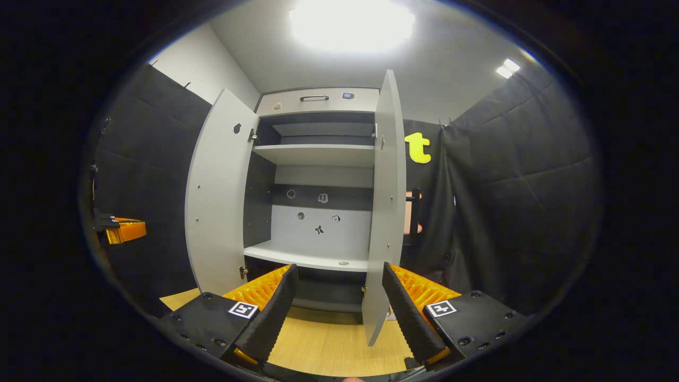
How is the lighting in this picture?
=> The scene is well lit, with a bright ceiling light that looks blown out at the top.
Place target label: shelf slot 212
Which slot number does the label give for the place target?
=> The label gives slot 212.
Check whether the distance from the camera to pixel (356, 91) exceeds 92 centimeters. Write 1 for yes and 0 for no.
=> 0
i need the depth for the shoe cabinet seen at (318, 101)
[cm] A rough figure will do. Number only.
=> 56
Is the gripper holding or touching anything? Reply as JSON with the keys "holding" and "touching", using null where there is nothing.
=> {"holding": null, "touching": null}
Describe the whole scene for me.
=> A fisheye view shows a pale cabinet with its two tall doors swung open and mostly bare shelves inside. Dark curtains hang on both sides, and a bright yellow letter t is fixed up to the right of the cabinet. Two orange and black gripper fingers reach in from the bottom, above a light wood-look floor.
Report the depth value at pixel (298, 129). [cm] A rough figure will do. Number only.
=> 72
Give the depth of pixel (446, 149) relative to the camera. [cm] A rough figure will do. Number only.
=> 94
